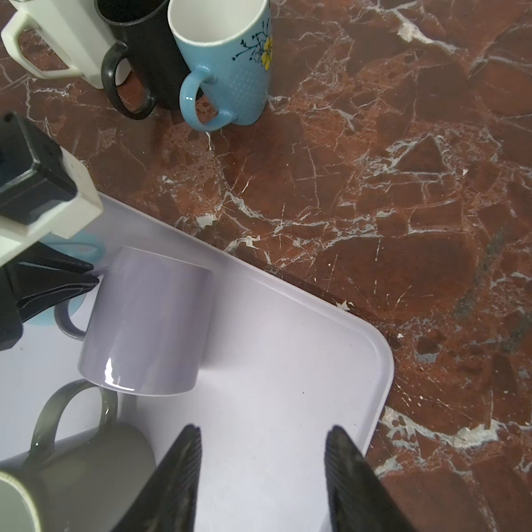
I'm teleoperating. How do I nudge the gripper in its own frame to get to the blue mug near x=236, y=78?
0.016 m left, then 0.109 m up, then 0.242 m forward
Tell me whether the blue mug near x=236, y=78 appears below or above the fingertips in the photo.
above
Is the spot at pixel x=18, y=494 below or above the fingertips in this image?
below
